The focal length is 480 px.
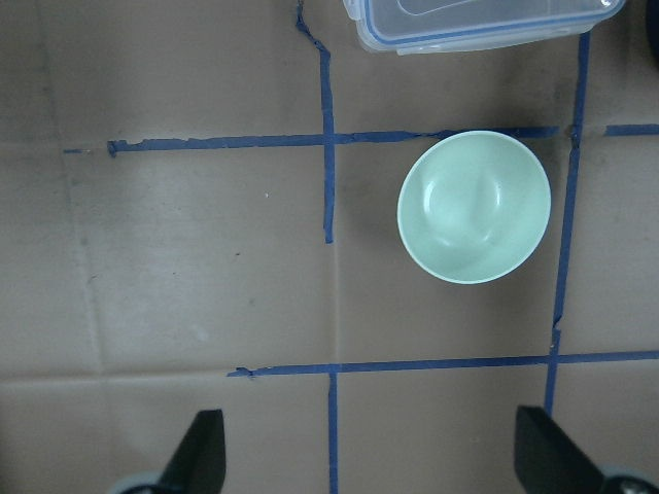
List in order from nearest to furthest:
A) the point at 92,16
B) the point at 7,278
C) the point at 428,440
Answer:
1. the point at 92,16
2. the point at 7,278
3. the point at 428,440

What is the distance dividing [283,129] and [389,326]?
8.93 inches

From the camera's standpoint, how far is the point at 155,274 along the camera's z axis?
1.567ft

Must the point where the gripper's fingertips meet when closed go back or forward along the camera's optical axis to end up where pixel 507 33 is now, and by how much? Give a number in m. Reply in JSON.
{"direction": "forward", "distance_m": 0.196}

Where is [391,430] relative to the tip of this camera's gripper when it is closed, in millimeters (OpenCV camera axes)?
(51, 147, 368)

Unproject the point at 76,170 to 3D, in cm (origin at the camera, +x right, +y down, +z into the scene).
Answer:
(-24.5, -6.9, 44.9)

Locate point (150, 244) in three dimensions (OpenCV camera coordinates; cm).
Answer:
(-18.2, 0.1, 47.0)

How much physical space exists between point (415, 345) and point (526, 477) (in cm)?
36.9

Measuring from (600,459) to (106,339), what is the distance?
0.565 metres

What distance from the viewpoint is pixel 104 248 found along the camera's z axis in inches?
18.48

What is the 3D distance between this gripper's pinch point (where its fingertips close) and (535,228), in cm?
32.1

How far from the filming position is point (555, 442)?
0.400 ft

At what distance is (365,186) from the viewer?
1.515ft

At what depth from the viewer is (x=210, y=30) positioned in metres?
0.424

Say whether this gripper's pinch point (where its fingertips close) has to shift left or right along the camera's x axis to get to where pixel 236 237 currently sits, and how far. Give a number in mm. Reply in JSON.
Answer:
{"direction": "left", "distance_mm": 109}

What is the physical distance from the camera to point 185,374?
505 mm

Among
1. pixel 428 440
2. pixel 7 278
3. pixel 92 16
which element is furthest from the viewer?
pixel 428 440

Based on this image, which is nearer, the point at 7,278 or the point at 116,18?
the point at 116,18

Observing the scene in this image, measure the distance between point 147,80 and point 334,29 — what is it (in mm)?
175

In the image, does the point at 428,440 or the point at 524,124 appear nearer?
the point at 524,124

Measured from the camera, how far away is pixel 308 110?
17.42 inches

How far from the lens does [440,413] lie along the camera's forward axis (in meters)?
0.523

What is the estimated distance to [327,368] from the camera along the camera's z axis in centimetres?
50.7

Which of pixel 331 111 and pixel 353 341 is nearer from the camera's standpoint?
pixel 331 111

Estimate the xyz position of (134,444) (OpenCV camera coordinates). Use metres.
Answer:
(-0.223, 0.222, 0.525)

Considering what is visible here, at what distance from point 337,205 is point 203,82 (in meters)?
0.167

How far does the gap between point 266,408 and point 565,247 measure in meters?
0.356
